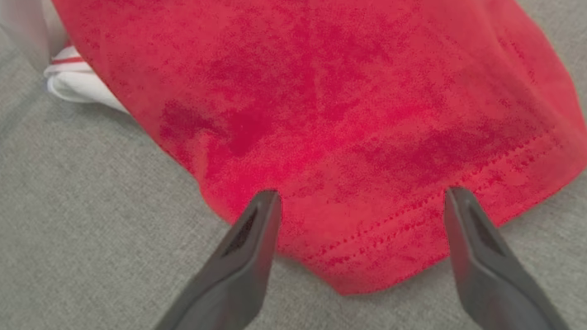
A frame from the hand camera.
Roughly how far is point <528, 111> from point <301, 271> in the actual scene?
0.089 m
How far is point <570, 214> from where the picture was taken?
0.119 m
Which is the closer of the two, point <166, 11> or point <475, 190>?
Point <475, 190>
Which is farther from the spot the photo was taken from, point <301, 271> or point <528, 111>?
Point <301, 271>
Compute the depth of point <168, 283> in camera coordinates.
0.157 m
